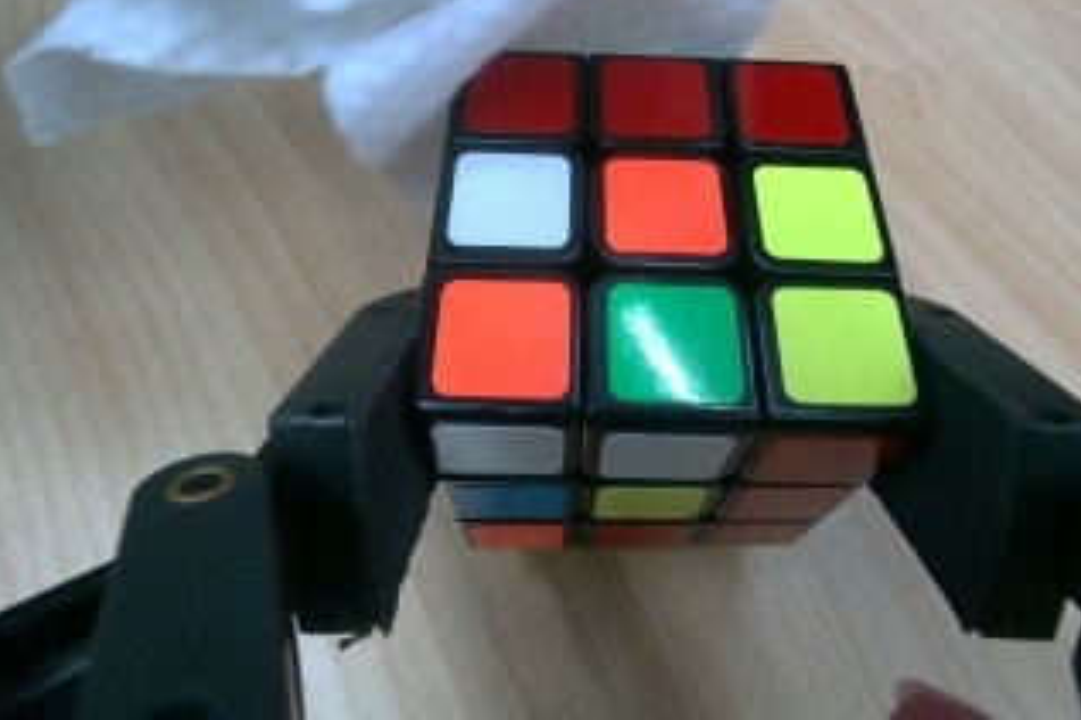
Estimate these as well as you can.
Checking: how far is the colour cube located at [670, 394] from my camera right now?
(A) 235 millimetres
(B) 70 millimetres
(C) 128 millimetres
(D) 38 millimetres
B
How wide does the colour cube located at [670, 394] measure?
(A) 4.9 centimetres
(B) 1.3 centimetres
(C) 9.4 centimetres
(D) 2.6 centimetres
A
